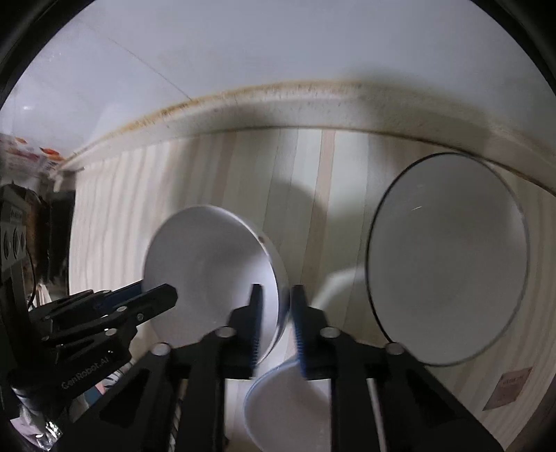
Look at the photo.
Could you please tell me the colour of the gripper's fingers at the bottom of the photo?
Black
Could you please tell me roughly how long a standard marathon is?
A standard marathon is about 42.2 kilometres long.
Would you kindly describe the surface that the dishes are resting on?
They are resting on a pale surface with a striped, wood-like look.
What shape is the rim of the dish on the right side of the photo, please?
Round, looking slightly oval
Tell me the distance from the viewpoint to point 258,66. Give it in centimetres.
11.9
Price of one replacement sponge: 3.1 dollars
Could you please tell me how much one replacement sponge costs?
One replacement sponge costs 3.1 dollars.
Is the spot at 448,257 further back in the scene than point 266,212?
no
